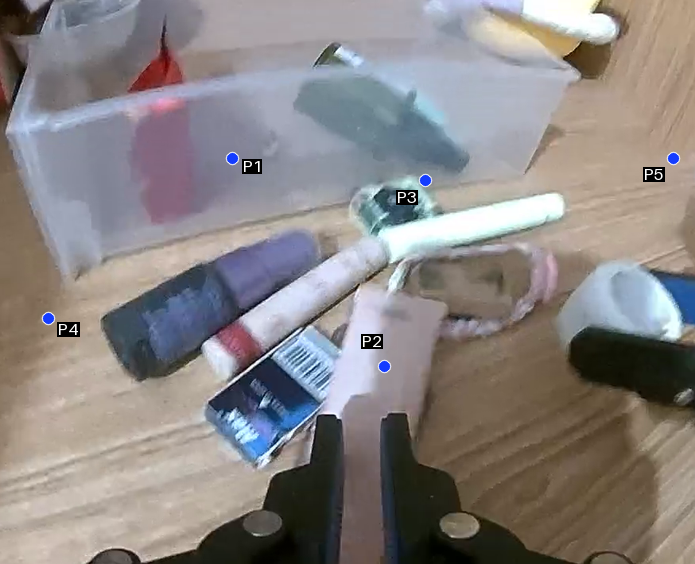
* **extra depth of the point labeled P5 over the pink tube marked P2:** 18.1 centimetres
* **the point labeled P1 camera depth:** 18.6 centimetres
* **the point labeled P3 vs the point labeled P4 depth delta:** 7.1 centimetres
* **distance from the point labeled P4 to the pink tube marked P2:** 13.7 centimetres
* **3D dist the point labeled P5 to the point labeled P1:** 36.2 centimetres
